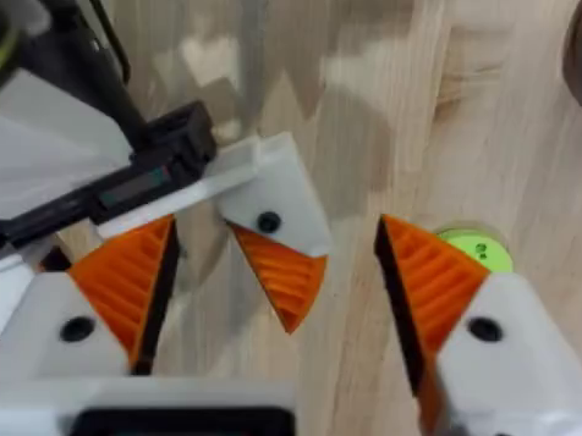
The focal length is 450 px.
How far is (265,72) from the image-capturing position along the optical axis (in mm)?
343

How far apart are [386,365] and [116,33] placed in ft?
1.300

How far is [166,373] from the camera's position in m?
0.461

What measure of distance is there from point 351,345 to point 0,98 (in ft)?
1.320

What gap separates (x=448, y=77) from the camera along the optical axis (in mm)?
351

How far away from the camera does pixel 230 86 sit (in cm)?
34.6

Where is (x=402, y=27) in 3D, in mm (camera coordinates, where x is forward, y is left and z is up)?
(335, -83, 142)

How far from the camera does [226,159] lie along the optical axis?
0.602 feet

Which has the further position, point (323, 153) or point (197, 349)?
point (197, 349)

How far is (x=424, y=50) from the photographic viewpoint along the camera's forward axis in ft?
1.123

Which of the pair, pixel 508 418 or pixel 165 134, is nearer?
pixel 508 418

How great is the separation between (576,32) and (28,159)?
371mm

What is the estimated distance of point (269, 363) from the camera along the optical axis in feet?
1.512

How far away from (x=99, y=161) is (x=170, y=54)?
208 millimetres

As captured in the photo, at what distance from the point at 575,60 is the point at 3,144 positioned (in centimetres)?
37.5

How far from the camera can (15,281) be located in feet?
0.680

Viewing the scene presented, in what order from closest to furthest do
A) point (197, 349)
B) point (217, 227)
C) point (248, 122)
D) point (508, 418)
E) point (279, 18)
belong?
point (508, 418), point (279, 18), point (248, 122), point (217, 227), point (197, 349)

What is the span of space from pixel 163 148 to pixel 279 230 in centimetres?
6.2

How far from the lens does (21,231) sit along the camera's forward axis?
7.05 inches

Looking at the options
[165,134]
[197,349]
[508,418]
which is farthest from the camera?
[197,349]

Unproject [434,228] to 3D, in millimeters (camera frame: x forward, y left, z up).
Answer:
(405, -127, -10)

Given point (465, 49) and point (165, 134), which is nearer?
point (165, 134)

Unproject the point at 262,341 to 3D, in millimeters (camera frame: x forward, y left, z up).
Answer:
(449, 29, -124)
